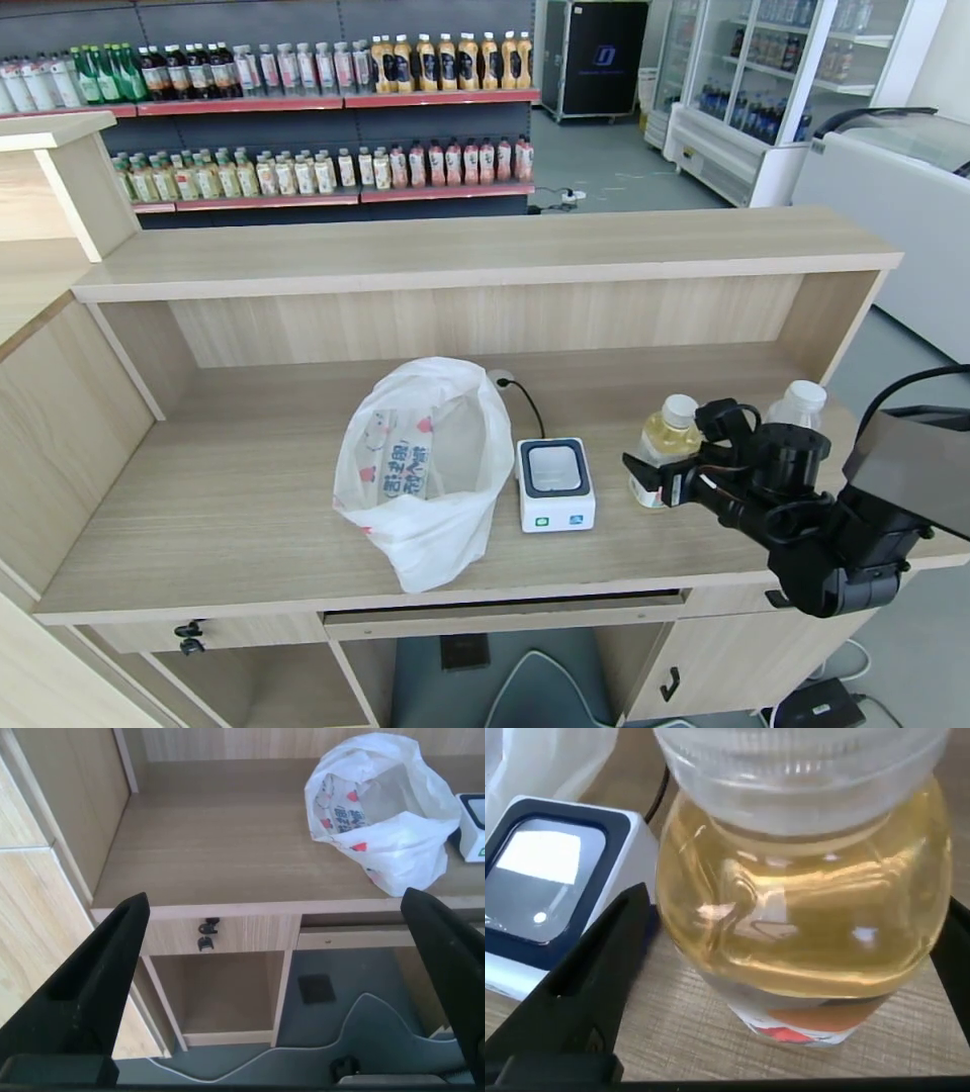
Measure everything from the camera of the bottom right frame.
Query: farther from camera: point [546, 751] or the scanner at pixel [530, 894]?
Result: Point [546, 751] is further away.
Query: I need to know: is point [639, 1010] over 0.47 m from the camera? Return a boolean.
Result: False
